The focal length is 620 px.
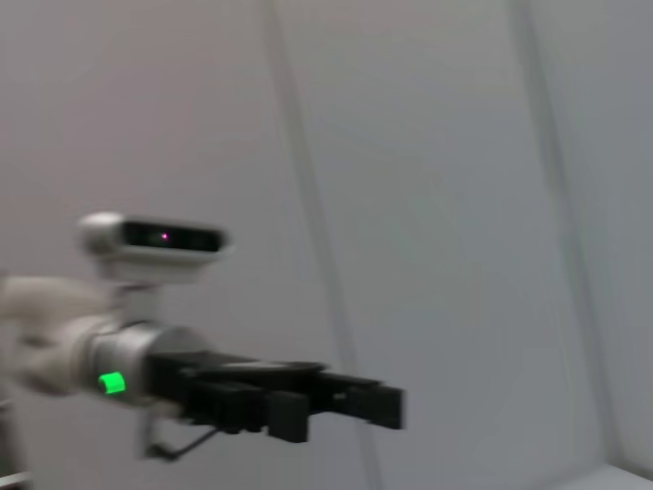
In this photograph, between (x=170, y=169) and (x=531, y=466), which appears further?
(x=531, y=466)

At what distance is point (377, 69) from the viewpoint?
835 mm

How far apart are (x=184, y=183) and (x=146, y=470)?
343 millimetres

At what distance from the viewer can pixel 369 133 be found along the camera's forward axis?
2.742 feet

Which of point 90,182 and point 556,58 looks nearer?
point 90,182

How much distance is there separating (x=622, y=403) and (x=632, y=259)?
9.35 inches

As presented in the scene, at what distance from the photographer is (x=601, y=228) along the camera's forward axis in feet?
2.957

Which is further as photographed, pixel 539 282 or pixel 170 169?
pixel 539 282

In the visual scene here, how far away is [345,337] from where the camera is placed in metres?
0.834

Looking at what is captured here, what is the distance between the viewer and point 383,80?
840 mm

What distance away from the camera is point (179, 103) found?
2.424 feet

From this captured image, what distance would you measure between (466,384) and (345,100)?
44.3 centimetres

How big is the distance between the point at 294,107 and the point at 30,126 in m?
0.306

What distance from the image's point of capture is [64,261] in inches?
27.69

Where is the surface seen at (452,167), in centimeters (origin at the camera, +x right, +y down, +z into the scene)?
(17.0, -11.2, 88.4)

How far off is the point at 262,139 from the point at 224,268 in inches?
6.68

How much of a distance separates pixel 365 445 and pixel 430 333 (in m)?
0.179

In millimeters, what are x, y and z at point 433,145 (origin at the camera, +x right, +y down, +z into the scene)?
(141, -142, 872)

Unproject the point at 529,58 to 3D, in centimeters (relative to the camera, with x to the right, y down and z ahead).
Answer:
(28.5, -27.3, 90.7)

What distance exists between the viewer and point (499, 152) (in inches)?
35.82

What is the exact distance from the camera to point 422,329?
878 mm
